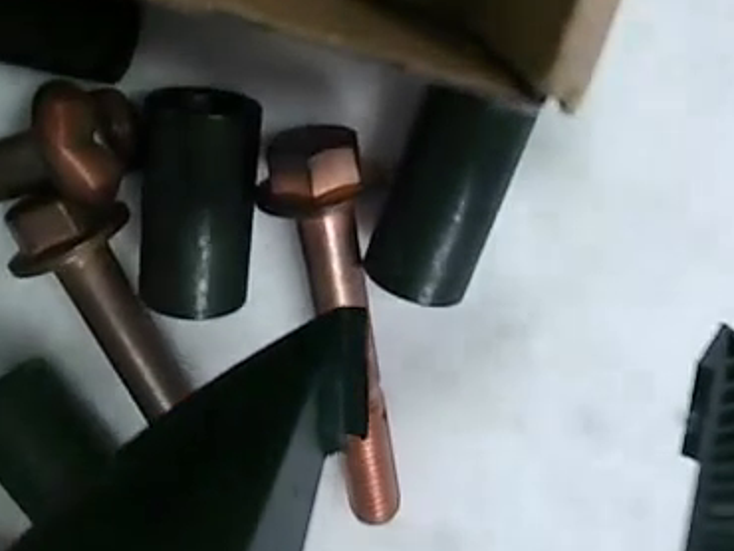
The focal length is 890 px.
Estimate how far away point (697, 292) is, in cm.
15.3
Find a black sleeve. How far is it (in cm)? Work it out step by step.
Position in the image: (199, 203)
Opposite edges: (183, 317), (204, 88)
Size in the image = sqrt((204 - 183)^2 + (317 - 88)^2) = 230 px
Real size ≈ 3.7 cm
Depth = focal length * real size / size in the image = 890 * 3.7 / 230 = 14.3 cm
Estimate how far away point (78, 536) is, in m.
0.086
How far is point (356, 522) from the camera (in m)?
0.171
